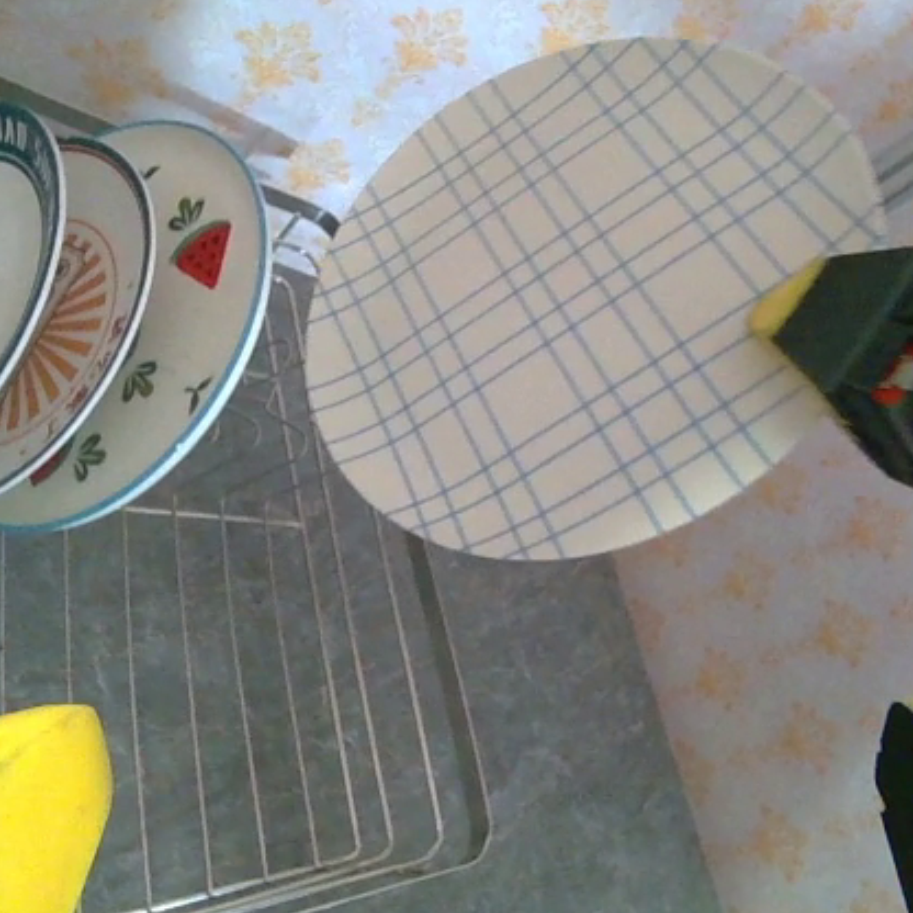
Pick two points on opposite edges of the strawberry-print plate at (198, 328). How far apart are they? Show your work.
Physical size ≈ 18.5 cm
Opposite edges: (77, 526), (215, 137)
Size in pixels = √((215 − 77)² + (526 − 137)²) = 413 px
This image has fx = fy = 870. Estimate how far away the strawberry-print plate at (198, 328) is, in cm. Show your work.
Depth = focal length × physical size ÷ size in pixels = 870 × 18.5 ÷ 413 = 39.0 cm
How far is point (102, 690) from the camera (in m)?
0.43
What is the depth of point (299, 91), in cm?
55.6
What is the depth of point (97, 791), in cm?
9.4
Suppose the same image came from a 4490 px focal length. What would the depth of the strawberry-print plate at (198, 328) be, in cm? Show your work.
Depth = focal length × physical size ÷ size in pixels = 4490 × 18.5 ÷ 413 = 201.1 cm
